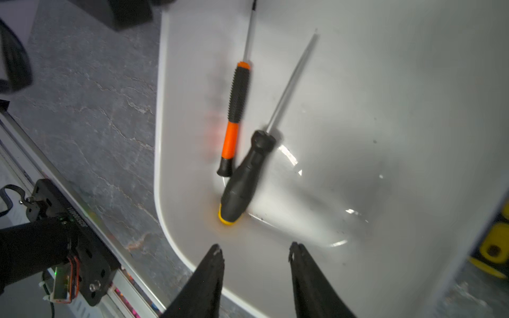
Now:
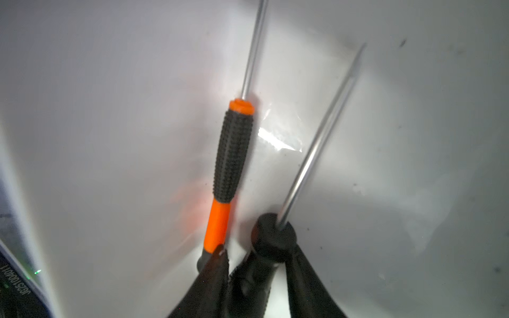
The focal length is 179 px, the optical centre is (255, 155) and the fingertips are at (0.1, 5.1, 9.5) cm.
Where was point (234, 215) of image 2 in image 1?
[237, 137]
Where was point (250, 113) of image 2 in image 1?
[248, 70]
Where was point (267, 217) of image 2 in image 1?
[256, 130]
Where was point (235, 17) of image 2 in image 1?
[240, 20]
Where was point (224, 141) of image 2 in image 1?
[235, 85]
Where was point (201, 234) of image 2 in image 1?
[219, 151]
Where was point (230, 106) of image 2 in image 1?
[238, 65]
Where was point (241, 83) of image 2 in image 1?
[243, 53]
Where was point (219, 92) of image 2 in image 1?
[230, 58]
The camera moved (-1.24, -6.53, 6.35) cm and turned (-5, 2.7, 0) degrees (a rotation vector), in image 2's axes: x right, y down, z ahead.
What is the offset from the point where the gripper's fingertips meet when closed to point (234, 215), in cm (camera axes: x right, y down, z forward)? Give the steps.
Same point in image 1: (237, 137)
Lens distortion: small
With the camera's turn undone = (237, 137) rotated by (5, -2.7, 0) degrees = (228, 121)
Parallax in y = 121 - 215 = -94 px
Pixels from centre = 121 - 155 = -34 px
Depth = (focal length * move down - pixels from centre * move ahead) / parallax = (179 * (-6.53) - (-34) * 6.35) / (-94) = (-1168.87 - (-215.9)) / (-94) = -952.97 / (-94) = 10.1 cm
Right of the camera ~ -1.2 cm
Down from the camera ~ 3.2 cm
Offset = (right, down, depth) - fingertips = (-1.2, 3.2, 10.1) - (0.1, 5.1, 9.5) = (-1.3, -1.9, 0.6) cm
If I closed now, would that point be between the fingertips? maybe
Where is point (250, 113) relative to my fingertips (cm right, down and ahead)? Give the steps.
Same point in image 1: (248, 70)
Lens distortion: small, but non-square pixels can throw off triangulation
Estimated depth ~ 8.0 cm
Right of the camera ~ -0.2 cm
Down from the camera ~ -1.7 cm
Offset = (right, down, depth) - fingertips = (-0.2, -1.7, 8.0) - (0.1, 5.1, 9.5) = (-0.3, -6.8, -1.5) cm
If I closed now, would that point be between the fingertips? no
